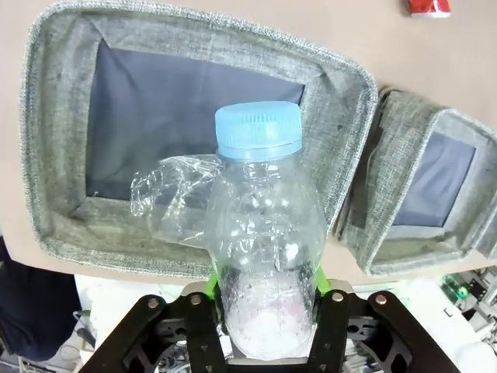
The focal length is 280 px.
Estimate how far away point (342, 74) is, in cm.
23.7
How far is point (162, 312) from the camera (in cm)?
9.9
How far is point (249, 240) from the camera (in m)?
0.100
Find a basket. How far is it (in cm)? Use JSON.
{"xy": [46, 155], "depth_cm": 21.8}
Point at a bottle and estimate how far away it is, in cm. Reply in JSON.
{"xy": [264, 233], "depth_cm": 10.0}
